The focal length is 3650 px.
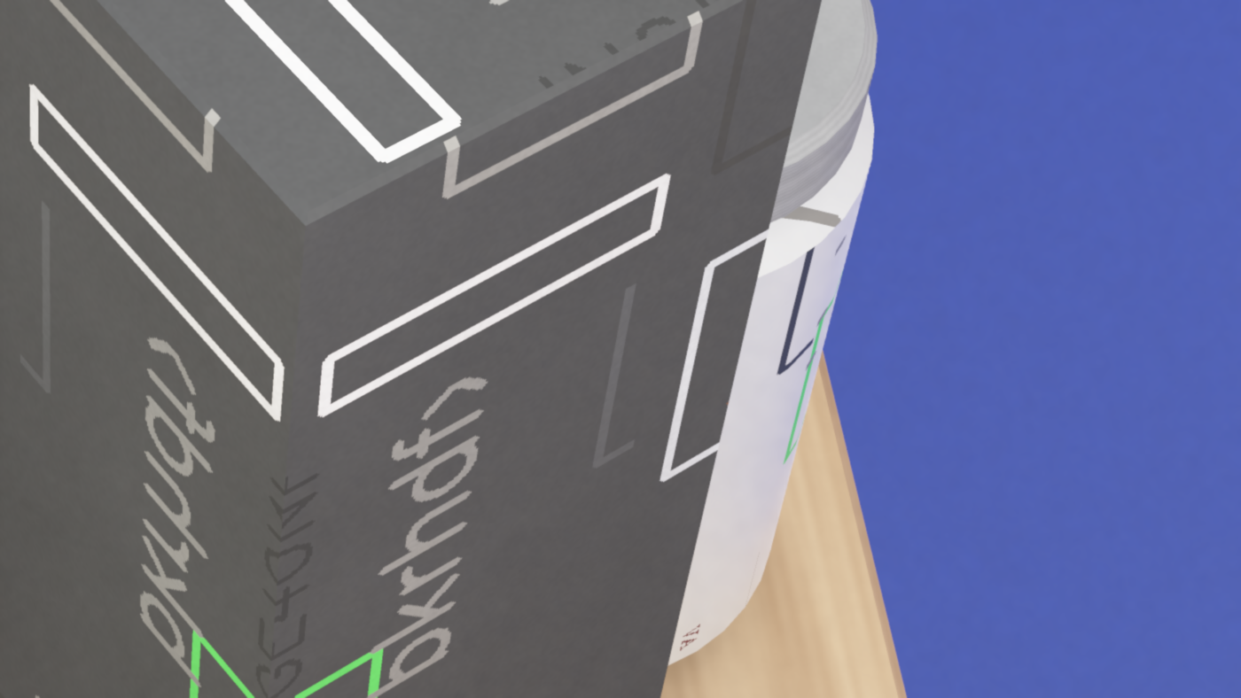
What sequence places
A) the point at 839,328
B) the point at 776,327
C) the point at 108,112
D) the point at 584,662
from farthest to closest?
the point at 839,328, the point at 776,327, the point at 584,662, the point at 108,112

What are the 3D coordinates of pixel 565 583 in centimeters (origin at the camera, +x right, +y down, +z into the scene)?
(-0.7, 2.9, 44.5)

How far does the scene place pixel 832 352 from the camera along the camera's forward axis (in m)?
1.427

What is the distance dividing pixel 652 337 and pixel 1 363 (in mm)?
80

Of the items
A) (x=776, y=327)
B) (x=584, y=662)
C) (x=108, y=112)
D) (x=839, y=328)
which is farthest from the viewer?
(x=839, y=328)

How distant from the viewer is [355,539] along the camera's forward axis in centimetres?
40.0

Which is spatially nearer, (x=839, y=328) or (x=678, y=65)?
(x=678, y=65)

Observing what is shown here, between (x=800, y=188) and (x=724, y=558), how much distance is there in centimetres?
8.1

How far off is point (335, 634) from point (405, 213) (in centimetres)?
7.1

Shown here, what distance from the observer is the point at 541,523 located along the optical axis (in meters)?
0.428

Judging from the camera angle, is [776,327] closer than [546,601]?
No

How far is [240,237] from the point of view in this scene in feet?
1.187

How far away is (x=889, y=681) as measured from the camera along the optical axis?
568 millimetres

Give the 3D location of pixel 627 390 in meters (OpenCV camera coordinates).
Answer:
(0.001, 0.005, 0.419)

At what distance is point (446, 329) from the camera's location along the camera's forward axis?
15.00 inches

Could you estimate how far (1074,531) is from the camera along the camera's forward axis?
1386mm

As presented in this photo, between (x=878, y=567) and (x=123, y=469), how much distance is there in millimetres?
962

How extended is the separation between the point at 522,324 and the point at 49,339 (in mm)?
60

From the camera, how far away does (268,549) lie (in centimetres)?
39.3

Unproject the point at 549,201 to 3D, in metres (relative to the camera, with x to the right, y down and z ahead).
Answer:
(-0.007, -0.015, 0.377)

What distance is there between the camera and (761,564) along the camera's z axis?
22.17 inches

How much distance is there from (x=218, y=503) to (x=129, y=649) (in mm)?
51
